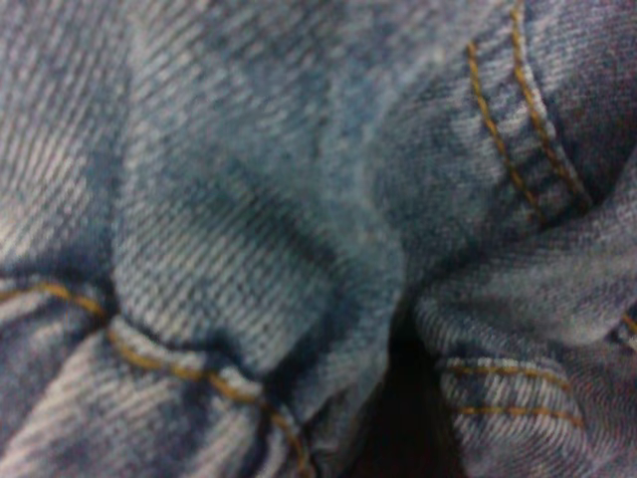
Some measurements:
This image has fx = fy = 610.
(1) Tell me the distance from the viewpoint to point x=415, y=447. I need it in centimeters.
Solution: It's about 8.6 centimeters away.
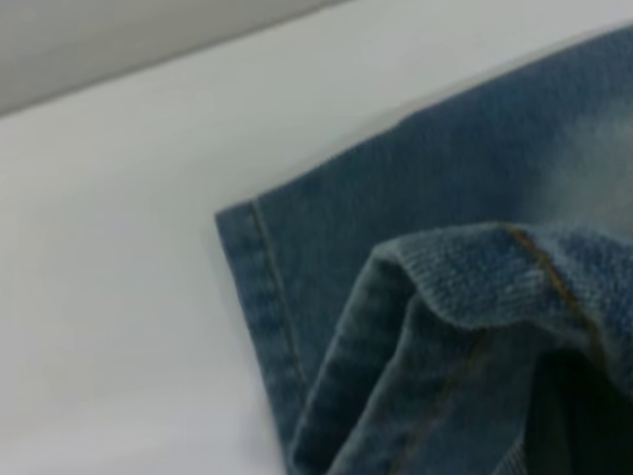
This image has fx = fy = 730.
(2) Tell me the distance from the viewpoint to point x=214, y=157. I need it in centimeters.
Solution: It's about 32.0 centimeters away.
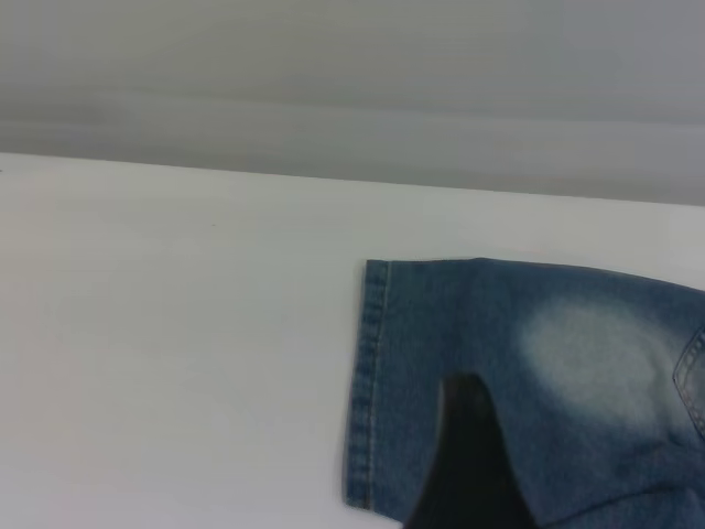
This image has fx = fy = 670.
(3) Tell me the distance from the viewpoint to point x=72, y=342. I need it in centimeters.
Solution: It's about 46.2 centimeters away.
